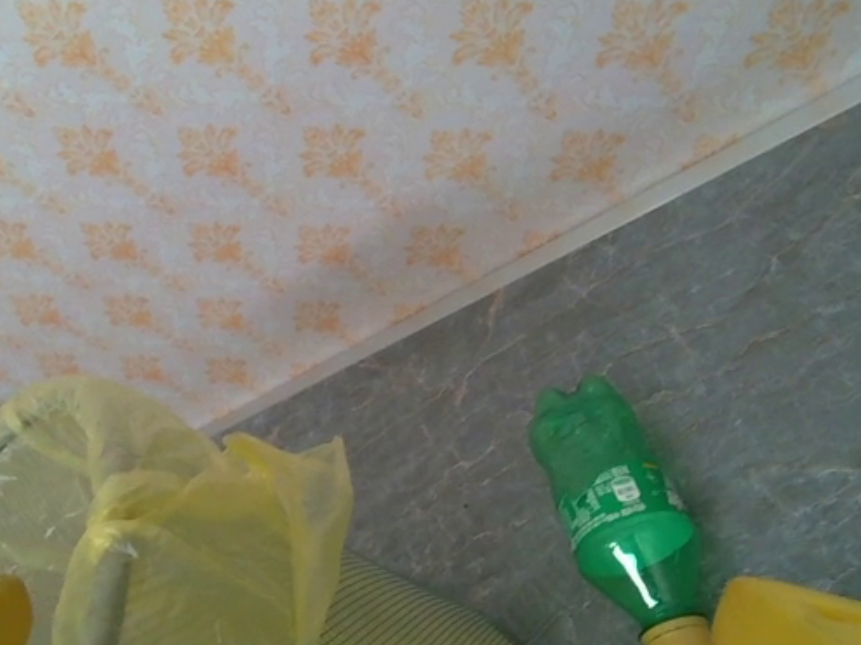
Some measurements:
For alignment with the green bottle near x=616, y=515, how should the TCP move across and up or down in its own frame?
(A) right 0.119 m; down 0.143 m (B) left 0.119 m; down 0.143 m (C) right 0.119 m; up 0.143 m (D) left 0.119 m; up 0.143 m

A

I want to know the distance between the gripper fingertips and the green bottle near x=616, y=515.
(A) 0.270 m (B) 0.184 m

A

